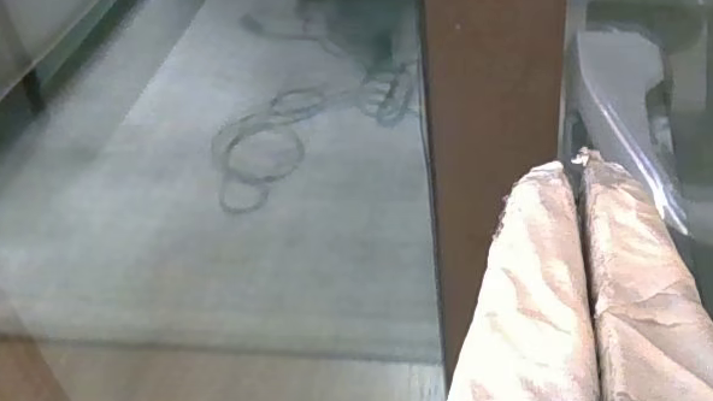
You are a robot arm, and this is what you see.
the spot at column 69, row 229 or the spot at column 310, row 170 farther away ... The spot at column 69, row 229
proximity winner the spot at column 204, row 89 vs the spot at column 632, row 9 ... The spot at column 632, row 9
the spot at column 12, row 80 distance to camera ... 23.5 inches
